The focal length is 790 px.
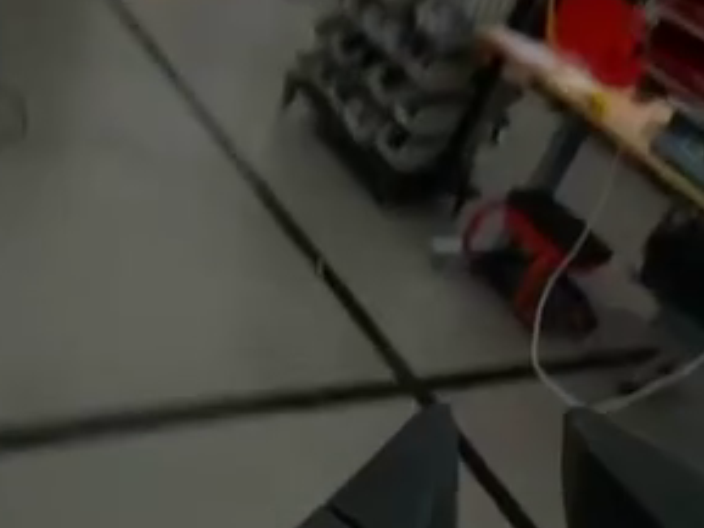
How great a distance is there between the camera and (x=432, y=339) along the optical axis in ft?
8.031

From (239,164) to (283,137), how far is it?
41.6 cm

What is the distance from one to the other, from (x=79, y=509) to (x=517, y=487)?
3.489ft

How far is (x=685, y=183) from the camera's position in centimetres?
199.5

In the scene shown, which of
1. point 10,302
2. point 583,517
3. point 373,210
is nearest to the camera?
point 583,517

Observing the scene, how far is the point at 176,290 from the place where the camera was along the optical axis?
2.232m

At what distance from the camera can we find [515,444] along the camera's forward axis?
7.032 feet

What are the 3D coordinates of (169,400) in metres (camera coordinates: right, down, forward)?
(-0.417, 0.318, 1.860)

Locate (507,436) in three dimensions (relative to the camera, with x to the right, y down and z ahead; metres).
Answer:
(0.440, 0.488, 2.167)

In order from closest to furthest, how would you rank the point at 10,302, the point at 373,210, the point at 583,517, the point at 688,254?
the point at 583,517
the point at 10,302
the point at 688,254
the point at 373,210

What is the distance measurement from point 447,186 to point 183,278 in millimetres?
1373

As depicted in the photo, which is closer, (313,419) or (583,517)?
(583,517)

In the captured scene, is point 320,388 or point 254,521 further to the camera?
point 320,388

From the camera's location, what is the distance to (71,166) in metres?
2.584

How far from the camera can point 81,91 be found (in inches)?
120.37

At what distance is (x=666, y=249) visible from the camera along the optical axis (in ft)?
8.354

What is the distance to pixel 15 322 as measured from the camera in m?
1.907

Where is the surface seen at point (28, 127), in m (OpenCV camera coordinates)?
(-1.035, -0.434, 2.691)

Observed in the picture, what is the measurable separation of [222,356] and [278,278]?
0.459 m

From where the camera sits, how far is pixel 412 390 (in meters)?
2.196

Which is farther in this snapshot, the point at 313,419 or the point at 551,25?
the point at 551,25

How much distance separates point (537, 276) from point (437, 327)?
1.367ft

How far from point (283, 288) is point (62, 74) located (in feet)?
4.474
